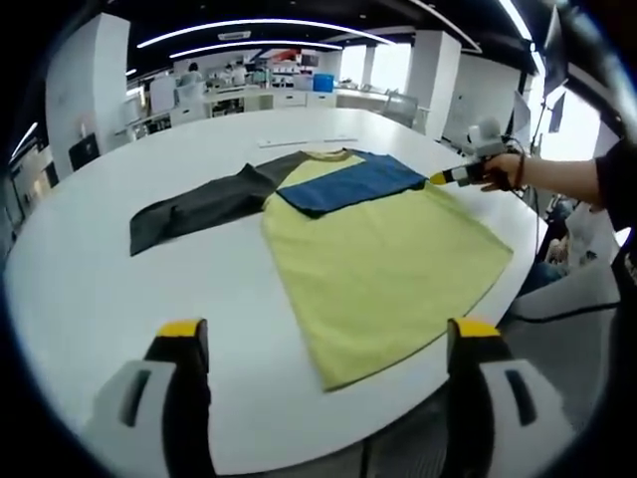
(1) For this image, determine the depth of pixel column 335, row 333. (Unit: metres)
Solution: That's 0.17 m.
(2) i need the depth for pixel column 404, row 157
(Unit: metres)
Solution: 0.54 m or so.
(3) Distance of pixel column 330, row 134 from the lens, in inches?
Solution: Its depth is about 25 in.
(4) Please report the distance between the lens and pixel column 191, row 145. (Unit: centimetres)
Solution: About 52 cm from the camera.
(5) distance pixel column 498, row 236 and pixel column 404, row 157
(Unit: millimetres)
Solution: They're about 341 mm apart.
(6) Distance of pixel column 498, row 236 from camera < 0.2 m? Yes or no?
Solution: No.
